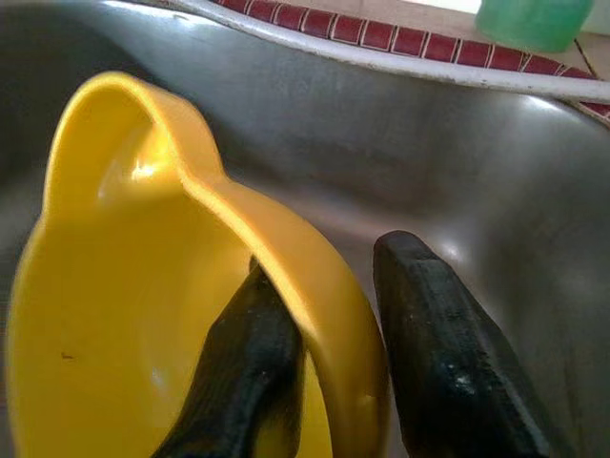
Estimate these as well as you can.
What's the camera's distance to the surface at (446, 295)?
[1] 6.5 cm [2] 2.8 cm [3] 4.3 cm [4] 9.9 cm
1
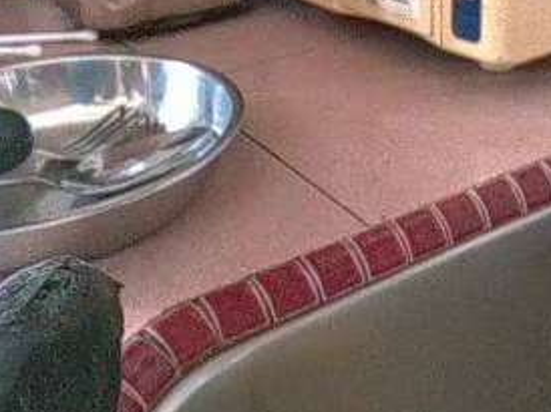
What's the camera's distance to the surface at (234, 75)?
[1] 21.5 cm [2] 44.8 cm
2
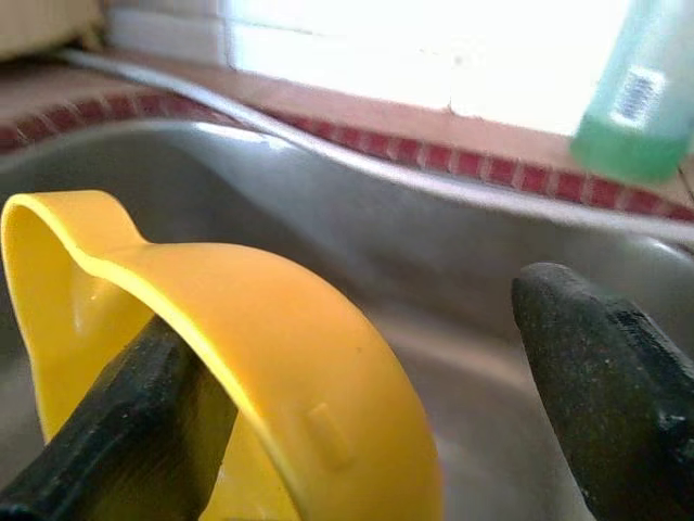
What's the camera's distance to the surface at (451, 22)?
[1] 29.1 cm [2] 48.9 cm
1
